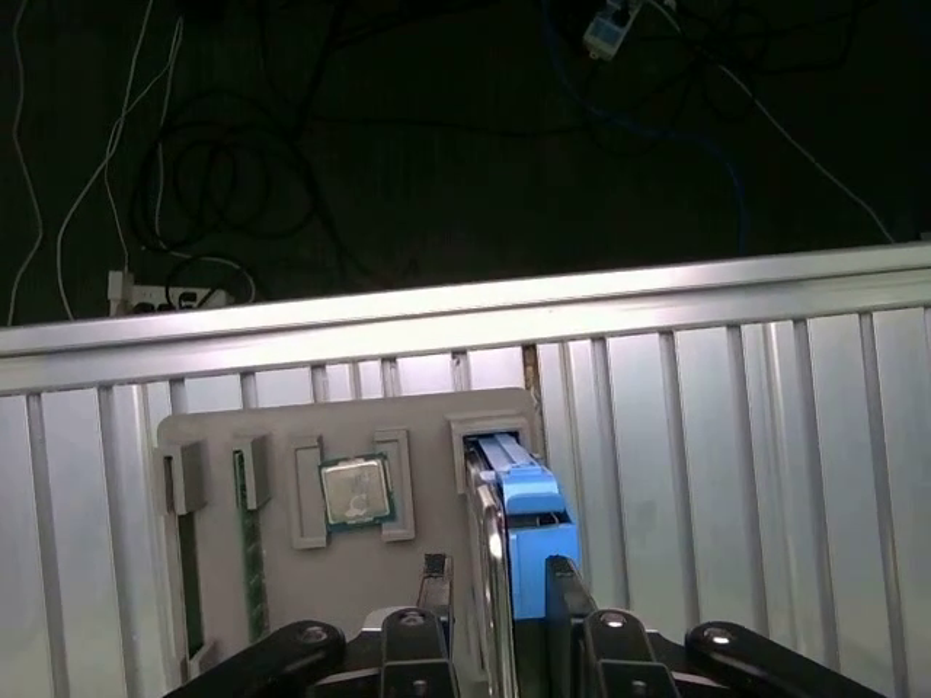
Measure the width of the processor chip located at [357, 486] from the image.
3.4 cm
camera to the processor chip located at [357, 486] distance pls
30.2 cm
